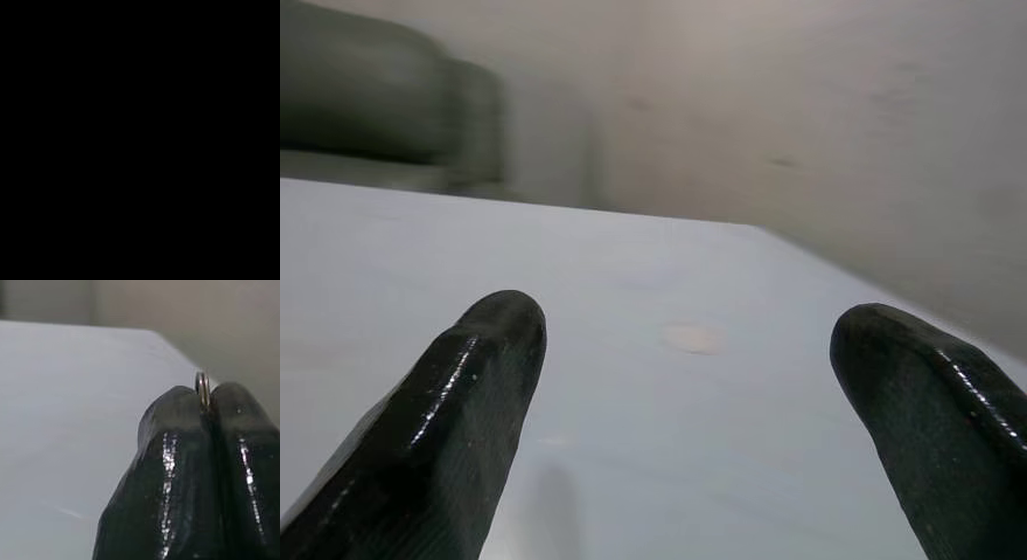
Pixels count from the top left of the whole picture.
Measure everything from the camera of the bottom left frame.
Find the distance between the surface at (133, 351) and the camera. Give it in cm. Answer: 82
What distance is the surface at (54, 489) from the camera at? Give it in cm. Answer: 37
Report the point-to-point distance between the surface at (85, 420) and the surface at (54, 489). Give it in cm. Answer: 13
